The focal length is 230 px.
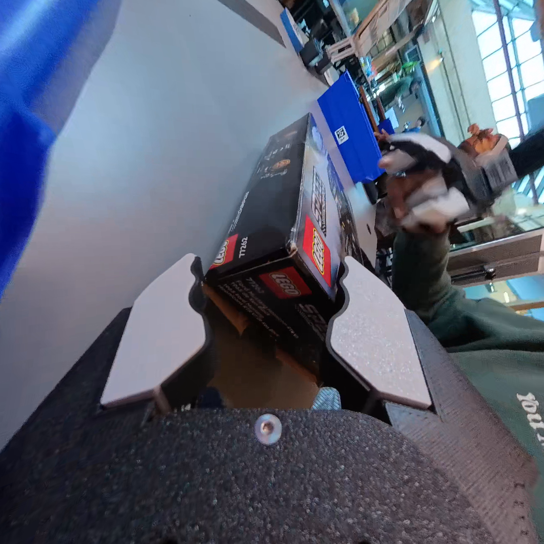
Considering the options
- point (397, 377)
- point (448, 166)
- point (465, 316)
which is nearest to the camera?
point (397, 377)

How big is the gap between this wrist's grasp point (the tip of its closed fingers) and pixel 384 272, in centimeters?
66.9

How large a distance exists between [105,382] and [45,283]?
0.234 feet

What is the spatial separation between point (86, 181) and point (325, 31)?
935mm

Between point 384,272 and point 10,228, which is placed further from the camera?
point 384,272

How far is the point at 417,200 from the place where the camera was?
316mm

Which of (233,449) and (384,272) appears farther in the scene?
(384,272)

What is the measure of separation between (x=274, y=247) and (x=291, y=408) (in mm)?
163

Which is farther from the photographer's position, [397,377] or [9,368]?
[9,368]

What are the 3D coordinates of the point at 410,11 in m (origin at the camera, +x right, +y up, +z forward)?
(2.958, 5.575, 4.878)

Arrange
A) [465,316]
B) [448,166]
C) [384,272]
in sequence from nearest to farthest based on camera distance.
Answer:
[448,166]
[465,316]
[384,272]

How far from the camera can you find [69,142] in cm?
12.3

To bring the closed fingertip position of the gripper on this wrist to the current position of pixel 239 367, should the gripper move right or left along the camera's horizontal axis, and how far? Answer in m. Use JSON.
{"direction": "left", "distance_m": 0.023}

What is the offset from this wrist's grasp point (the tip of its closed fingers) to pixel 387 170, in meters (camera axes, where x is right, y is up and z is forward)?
(0.164, 0.134, 0.179)

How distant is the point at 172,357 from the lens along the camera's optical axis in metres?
0.068

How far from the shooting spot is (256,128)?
11.94 inches

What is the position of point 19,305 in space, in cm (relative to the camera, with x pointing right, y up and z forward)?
(-10.2, -1.4, 9.2)

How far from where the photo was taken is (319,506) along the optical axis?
39mm

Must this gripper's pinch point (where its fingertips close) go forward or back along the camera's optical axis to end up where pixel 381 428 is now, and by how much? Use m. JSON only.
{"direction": "back", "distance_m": 0.093}

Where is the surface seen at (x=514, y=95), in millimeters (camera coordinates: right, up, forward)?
(4765, 3471, 4491)

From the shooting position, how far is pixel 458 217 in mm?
270

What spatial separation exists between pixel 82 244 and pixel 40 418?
0.289ft

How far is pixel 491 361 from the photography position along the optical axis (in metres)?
0.301

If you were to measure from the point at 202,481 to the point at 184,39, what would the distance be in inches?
13.47

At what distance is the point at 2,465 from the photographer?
0.185 ft

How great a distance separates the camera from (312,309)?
0.123 m

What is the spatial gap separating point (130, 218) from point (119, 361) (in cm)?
10.1
